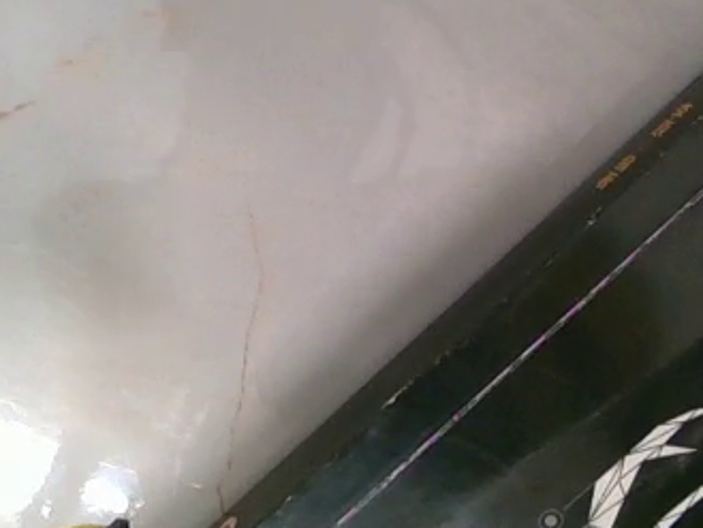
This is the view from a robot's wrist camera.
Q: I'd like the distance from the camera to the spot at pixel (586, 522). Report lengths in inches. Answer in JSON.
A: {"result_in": 4.7}
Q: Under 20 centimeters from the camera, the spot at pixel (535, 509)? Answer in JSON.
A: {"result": true}
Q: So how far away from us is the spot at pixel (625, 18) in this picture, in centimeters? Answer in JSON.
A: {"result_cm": 11.7}
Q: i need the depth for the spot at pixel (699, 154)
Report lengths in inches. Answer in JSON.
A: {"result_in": 4.2}
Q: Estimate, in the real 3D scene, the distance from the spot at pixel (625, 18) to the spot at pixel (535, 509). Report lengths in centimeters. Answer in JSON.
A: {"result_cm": 7.2}
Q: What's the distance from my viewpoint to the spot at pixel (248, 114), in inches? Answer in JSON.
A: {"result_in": 4.6}
